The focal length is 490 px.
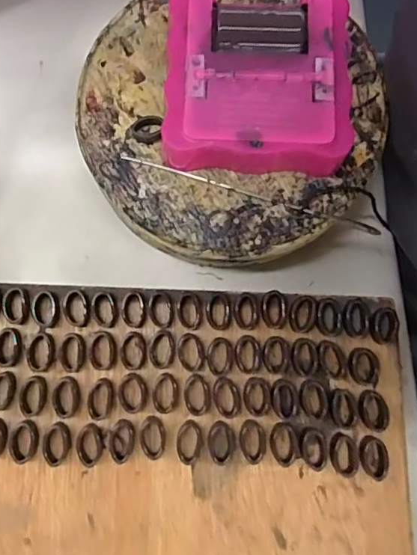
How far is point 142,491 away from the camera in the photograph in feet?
0.949

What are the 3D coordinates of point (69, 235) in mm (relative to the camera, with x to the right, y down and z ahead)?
(-98, -31, 340)

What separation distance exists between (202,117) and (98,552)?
0.246 meters

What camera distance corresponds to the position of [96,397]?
11.47 inches

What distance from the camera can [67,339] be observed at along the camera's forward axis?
0.293 meters

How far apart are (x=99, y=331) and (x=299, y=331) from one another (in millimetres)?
119

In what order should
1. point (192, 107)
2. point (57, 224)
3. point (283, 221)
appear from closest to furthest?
point (192, 107) → point (283, 221) → point (57, 224)

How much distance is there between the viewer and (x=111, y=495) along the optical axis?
0.288 m

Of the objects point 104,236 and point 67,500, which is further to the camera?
point 104,236

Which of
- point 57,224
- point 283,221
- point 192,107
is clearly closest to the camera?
point 192,107

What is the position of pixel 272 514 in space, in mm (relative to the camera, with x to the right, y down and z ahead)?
(34, 129, 296)

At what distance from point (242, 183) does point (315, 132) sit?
5.4 cm

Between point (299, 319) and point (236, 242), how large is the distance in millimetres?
60

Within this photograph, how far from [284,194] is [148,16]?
0.498ft

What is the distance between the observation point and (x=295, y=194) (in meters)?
0.302

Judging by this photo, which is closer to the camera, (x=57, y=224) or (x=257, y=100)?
(x=257, y=100)

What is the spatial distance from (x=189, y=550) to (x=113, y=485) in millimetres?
54

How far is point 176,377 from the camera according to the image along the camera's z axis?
29.7 cm

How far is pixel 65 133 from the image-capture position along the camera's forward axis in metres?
0.346

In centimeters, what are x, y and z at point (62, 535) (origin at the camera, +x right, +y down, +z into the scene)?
(-8.1, 13.8, 28.5)

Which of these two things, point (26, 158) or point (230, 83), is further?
point (26, 158)

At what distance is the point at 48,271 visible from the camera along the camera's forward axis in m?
0.335

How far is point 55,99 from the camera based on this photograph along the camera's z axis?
1.160 feet
